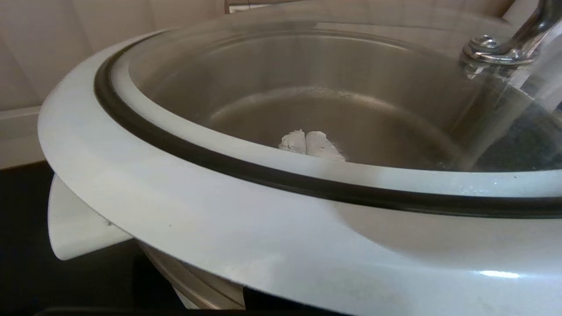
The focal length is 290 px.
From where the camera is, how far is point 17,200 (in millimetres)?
271

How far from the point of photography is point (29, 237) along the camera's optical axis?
24.7cm

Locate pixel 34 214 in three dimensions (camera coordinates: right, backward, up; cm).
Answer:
(-23.0, -26.3, -4.9)

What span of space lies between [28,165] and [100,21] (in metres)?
0.173

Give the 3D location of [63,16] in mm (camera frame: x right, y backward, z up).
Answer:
(-224, -289, 150)

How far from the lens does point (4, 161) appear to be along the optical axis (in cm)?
31.0

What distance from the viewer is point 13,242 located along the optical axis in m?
0.242

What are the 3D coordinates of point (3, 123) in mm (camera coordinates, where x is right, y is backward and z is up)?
(-309, -315, 42)

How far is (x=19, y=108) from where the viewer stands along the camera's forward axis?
12.74 inches

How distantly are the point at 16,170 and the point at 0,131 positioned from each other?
0.195ft

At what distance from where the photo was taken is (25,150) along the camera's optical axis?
1.048ft

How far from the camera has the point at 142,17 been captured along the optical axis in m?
0.318

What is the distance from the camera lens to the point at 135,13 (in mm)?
312

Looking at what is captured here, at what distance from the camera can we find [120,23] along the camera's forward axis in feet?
1.025
